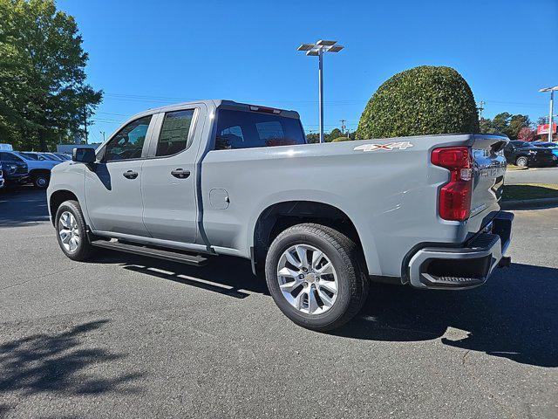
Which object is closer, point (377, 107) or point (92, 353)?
point (92, 353)

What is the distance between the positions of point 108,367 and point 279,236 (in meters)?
1.59

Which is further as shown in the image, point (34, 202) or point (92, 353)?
point (34, 202)

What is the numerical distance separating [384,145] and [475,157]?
620 millimetres

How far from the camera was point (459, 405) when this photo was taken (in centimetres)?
224

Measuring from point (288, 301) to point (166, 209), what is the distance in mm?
1693

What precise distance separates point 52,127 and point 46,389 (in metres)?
35.5

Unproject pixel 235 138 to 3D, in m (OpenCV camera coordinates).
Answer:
(-0.46, -0.76, 4.15)

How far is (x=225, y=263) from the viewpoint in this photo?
5168 millimetres

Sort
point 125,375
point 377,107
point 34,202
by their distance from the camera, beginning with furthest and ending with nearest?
point 34,202 → point 377,107 → point 125,375

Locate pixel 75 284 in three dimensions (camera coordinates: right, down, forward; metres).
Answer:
(-2.32, 0.85, 4.44)

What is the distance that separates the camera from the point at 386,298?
382cm

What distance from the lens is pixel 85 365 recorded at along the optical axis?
2.73m

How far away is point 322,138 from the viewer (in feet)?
50.2

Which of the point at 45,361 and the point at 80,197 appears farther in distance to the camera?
the point at 80,197

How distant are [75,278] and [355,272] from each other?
3456 millimetres

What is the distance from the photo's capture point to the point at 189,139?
3.96 m

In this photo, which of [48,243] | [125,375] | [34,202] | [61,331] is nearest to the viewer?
[125,375]

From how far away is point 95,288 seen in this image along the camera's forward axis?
169 inches

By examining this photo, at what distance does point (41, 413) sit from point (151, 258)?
3.27 metres

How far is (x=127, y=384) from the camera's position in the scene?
2.50 metres

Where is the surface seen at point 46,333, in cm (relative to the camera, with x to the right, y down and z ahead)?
(-193, 103, 324)

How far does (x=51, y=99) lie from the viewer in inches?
1241
